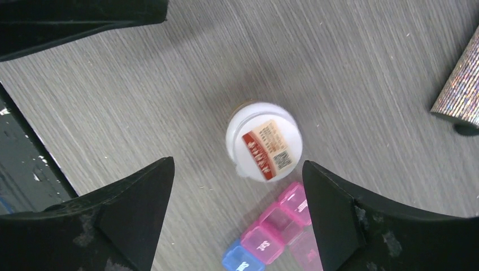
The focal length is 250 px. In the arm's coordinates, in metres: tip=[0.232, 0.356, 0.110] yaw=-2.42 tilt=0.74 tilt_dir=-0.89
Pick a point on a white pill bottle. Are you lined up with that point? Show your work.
White pill bottle: at (263, 135)
Where the gripper would land if it went straight down: (235, 163)
Error right in the picture ≈ 0.015 m
Error up in the picture ≈ 0.019 m
Picture right, in the arm's axes = (cos(yaw), sin(yaw)) = (cos(-2.42), sin(-2.42)) = (-0.751, -0.661)
Picture up, in the arm's axes = (-sin(yaw), cos(yaw)) = (0.661, -0.751)
Move = error right × picture right + error up × picture up = 0.015 × (-0.751, -0.661) + 0.019 × (0.661, -0.751) = (0.001, -0.024) m
Target = tip + move = (0.232, 0.356) + (0.001, -0.024) = (0.233, 0.332) m
Distance to move = √(0.001² + (-0.024)²) = 0.024 m
Lined up (within 0.02 m)? 0.024 ≥ 0.02, so no
